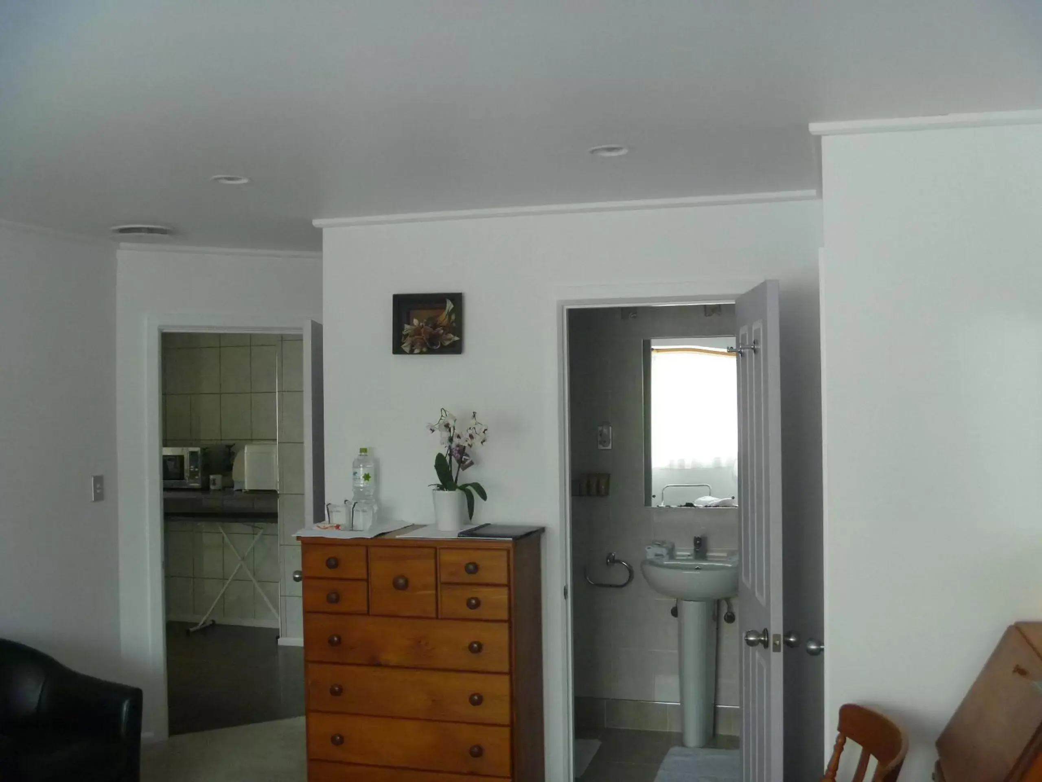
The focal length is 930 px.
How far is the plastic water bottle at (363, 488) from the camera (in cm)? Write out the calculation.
Edge pixels: (365, 446), (364, 530)
Physical size: about 33.1 cm
Size in pixels = sqrt((365 - 364)^2 + (530 - 446)^2) = 84 px
Distance from the camera = focal length * physical size / size in pixels = 930 * 33.1 / 84 = 366.5 cm
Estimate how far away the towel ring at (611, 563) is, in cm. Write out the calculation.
Edge pixels: (583, 572), (634, 572)
Physical size: about 25.1 cm
Size in pixels = 634 - 583 = 51 px
Distance from the camera = focal length * physical size / size in pixels = 930 * 25.1 / 51 = 457.7 cm
